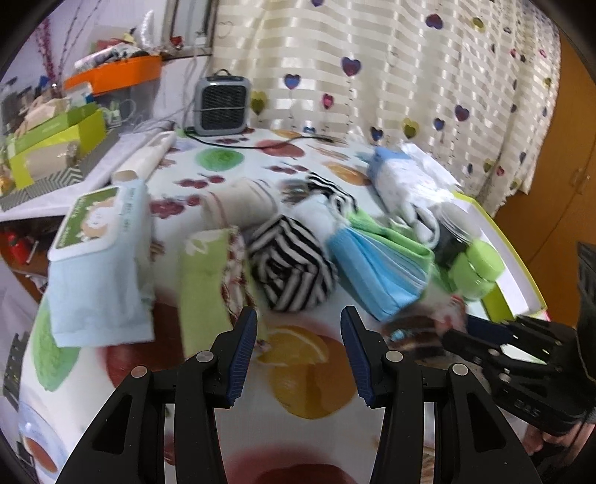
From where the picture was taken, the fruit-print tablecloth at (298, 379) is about 141 mm away.
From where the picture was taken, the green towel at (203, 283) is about 145 mm away.
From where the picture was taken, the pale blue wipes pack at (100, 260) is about 107 mm away.
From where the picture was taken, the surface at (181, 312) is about 133 mm away.
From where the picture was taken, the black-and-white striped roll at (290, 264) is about 170 mm away.
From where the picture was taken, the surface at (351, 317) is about 108 mm away.
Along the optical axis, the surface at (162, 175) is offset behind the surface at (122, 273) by 173 mm.
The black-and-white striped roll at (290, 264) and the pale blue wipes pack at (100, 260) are 136 mm apart.
